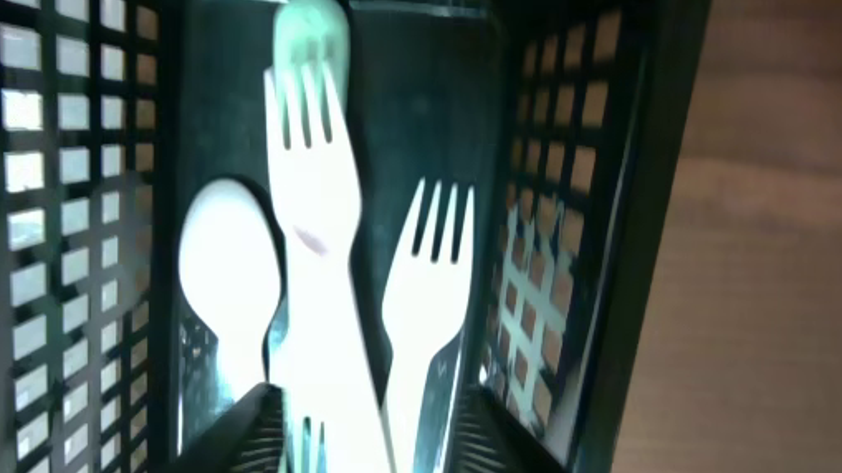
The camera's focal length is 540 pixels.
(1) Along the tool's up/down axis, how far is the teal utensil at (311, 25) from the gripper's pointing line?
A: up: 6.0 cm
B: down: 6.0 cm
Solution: A
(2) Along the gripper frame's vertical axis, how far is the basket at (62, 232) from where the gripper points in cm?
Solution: Up: 1.9 cm.
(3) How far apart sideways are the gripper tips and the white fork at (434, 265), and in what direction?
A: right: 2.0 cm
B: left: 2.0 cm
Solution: A
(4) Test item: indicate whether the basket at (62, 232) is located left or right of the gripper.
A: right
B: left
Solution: B
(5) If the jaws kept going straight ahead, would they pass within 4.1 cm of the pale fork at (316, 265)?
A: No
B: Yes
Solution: B
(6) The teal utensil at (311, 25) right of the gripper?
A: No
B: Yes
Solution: A
